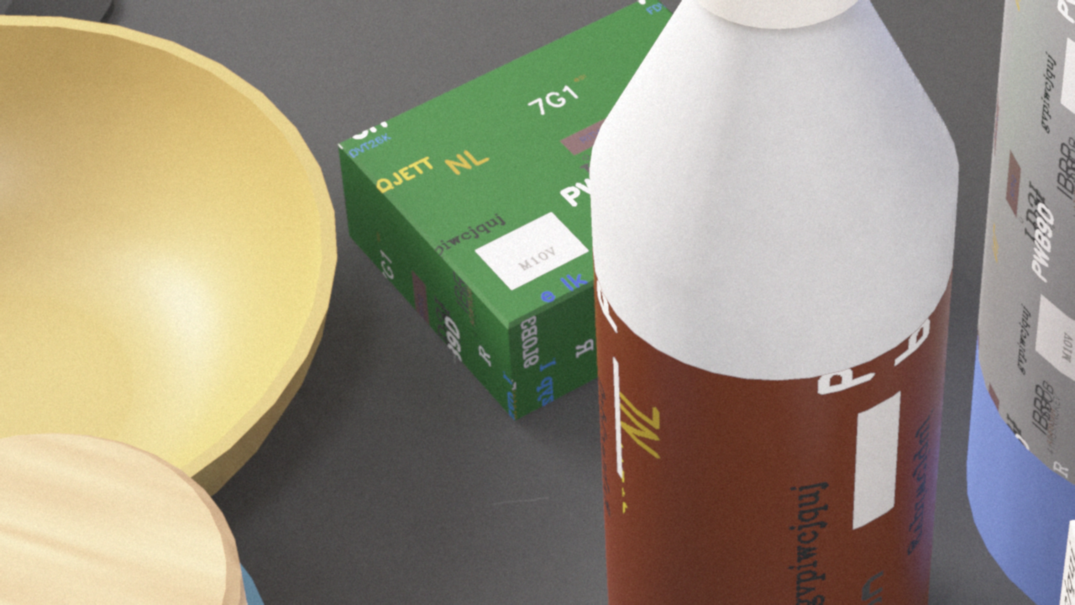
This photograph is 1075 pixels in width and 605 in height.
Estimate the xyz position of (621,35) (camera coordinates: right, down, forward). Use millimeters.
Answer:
(18, -58, 694)

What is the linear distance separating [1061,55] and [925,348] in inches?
2.09

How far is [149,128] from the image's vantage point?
686mm

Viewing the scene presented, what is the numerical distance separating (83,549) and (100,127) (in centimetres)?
21.8

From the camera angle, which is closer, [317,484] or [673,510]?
[673,510]

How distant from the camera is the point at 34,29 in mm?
684

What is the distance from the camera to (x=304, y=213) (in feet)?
2.140

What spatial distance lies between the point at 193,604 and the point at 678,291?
0.301 feet

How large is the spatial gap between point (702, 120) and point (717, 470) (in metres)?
0.068

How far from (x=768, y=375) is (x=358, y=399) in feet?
0.553

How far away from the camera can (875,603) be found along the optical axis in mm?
564

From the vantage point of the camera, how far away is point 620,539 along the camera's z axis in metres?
0.570

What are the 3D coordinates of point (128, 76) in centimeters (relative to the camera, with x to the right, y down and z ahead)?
(-8.8, -4.8, 68.4)

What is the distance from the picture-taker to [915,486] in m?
0.552

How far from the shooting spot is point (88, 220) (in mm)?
690

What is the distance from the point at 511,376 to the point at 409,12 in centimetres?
13.2

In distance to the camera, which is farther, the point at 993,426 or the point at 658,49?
the point at 993,426

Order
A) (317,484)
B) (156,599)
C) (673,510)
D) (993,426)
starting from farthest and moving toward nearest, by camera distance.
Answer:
(317,484) > (993,426) > (673,510) > (156,599)

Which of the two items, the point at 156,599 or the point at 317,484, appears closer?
the point at 156,599

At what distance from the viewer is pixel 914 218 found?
1.653 ft

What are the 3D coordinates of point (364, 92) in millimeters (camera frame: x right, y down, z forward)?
(-40, -48, 728)

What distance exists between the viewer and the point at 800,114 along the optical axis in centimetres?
48.8

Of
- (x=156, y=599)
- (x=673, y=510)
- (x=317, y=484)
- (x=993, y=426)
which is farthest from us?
(x=317, y=484)
